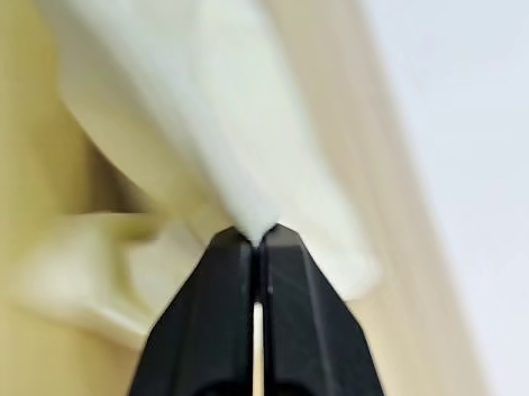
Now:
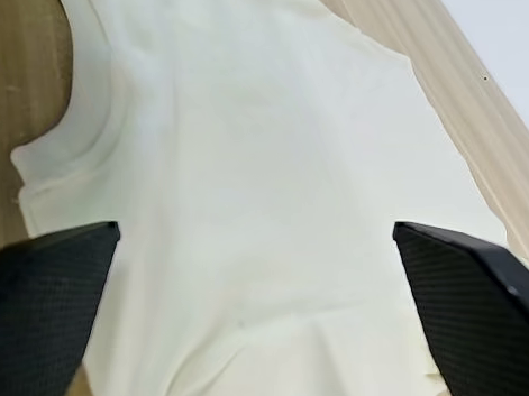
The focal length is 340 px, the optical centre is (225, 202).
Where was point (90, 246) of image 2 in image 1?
on the gripper
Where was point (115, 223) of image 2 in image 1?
on the gripper
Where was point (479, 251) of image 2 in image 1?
on the gripper
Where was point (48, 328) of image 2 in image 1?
on the gripper
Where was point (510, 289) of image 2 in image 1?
on the gripper
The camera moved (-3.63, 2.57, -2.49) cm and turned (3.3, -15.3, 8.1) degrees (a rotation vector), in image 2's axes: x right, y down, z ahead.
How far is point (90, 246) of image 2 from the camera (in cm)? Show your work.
Match in image 1: it moves with the camera, so can't triangulate
Depth by eye ~ 8.4 cm
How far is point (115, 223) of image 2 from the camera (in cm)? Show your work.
Match in image 1: it moves with the camera, so can't triangulate
Depth by eye ~ 9.9 cm
